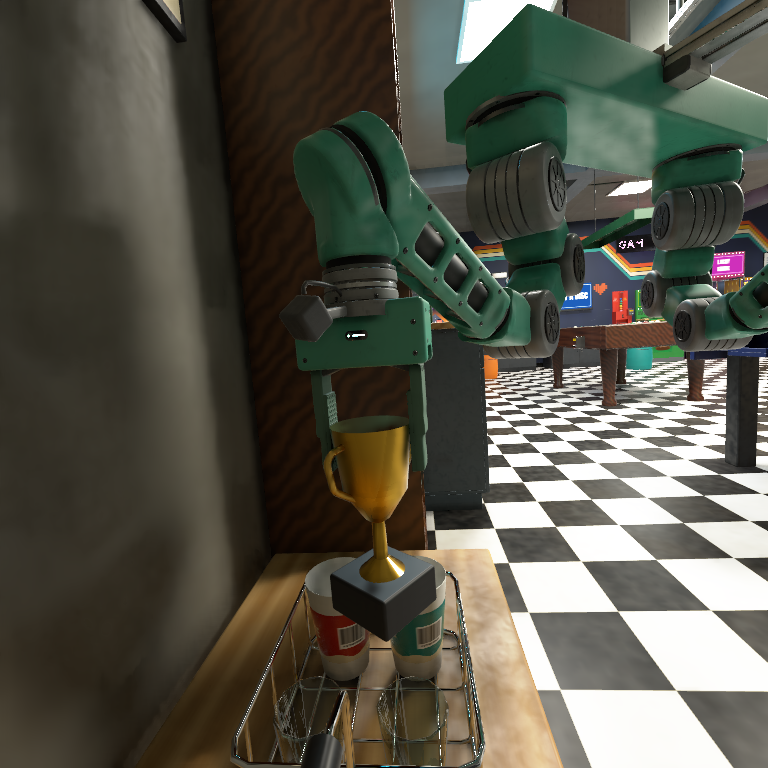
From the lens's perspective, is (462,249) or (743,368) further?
(743,368)

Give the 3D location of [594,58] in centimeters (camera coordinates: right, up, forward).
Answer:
(27.8, 43.0, 52.5)

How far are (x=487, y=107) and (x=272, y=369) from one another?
554mm

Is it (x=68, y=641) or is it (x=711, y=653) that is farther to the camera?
(x=711, y=653)

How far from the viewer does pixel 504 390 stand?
5.70 m

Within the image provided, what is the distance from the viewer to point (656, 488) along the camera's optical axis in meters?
2.00

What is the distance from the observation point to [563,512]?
1.81 m

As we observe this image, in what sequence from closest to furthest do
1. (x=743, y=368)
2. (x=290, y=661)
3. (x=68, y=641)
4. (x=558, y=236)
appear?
(x=68, y=641) < (x=290, y=661) < (x=558, y=236) < (x=743, y=368)

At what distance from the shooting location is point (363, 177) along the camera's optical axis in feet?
0.96

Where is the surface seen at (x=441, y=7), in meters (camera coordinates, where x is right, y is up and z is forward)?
(0.387, 2.534, 2.678)

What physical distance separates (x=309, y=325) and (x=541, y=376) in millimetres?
7358

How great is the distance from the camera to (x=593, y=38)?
522 mm

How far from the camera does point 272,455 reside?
79.9cm

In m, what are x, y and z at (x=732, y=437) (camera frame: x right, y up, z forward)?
(1.939, -0.298, 2.215)

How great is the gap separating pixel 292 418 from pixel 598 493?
1.80 m

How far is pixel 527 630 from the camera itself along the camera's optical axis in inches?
44.01

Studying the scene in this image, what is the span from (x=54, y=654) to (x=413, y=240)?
1.606ft

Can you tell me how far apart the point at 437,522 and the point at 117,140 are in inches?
67.42

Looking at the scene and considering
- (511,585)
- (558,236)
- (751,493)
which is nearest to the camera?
(558,236)

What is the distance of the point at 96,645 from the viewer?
399 millimetres

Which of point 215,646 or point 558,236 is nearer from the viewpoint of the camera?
point 215,646

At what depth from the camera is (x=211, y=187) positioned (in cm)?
69.1

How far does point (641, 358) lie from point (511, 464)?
581.8cm
